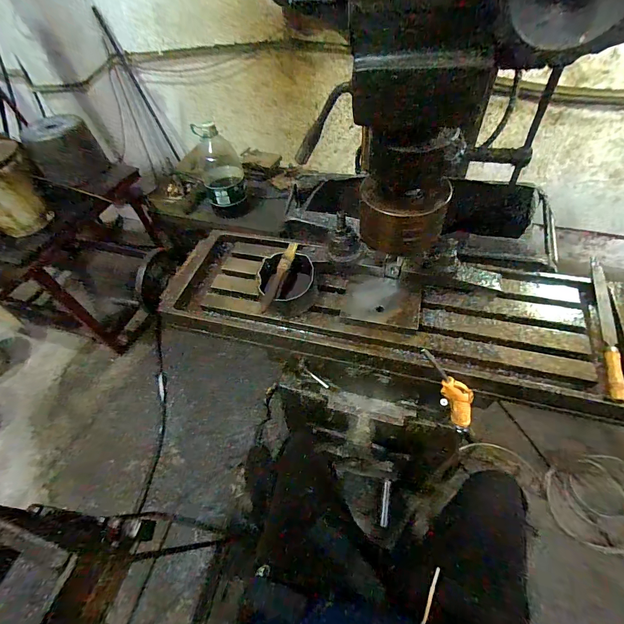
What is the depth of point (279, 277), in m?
0.57
